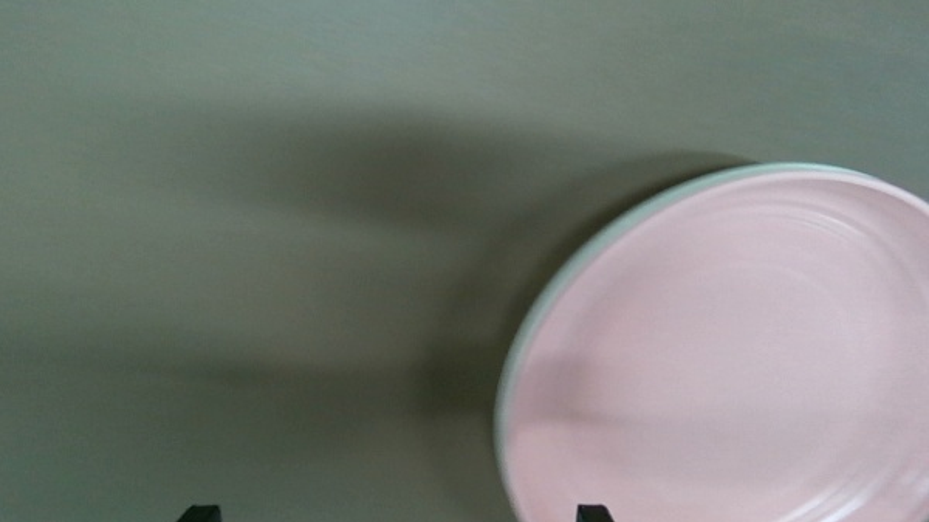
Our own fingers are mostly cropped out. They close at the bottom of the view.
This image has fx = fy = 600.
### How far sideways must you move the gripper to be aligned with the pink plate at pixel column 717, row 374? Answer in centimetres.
12.9 centimetres right

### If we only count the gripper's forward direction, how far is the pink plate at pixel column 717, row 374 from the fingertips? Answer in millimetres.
92 millimetres

